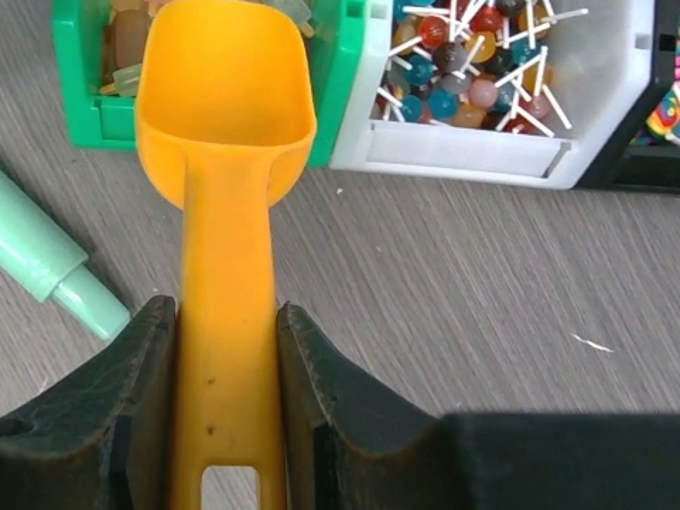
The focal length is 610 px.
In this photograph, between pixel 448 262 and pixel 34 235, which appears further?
pixel 448 262

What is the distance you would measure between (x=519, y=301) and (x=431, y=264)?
52 millimetres

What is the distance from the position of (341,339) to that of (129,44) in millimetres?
181

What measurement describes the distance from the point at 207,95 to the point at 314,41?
0.340ft

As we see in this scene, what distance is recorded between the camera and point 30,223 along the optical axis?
0.862 ft

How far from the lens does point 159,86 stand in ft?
0.614

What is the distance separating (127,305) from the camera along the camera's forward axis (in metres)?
0.299

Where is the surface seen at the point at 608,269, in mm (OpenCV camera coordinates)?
(142, 7, 356)

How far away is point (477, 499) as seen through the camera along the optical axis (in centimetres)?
3.5

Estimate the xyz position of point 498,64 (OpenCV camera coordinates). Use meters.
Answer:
(0.076, -0.093, 0.312)

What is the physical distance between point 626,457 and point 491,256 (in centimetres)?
31.2

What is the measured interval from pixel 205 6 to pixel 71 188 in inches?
5.25

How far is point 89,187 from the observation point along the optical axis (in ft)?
0.962

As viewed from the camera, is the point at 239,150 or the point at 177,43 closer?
the point at 239,150

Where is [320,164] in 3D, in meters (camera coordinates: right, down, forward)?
(-0.010, -0.043, 0.289)

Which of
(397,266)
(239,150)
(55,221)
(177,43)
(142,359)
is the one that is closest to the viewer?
(142,359)

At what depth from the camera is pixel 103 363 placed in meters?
0.095

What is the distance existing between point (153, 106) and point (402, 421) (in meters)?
0.138

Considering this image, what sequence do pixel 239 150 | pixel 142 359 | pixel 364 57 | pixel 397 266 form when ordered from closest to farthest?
1. pixel 142 359
2. pixel 239 150
3. pixel 364 57
4. pixel 397 266

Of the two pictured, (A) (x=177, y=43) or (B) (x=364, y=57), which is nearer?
(A) (x=177, y=43)

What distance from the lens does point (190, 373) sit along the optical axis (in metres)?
0.120

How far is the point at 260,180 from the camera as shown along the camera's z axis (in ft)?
0.508

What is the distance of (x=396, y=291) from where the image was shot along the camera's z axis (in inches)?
13.00
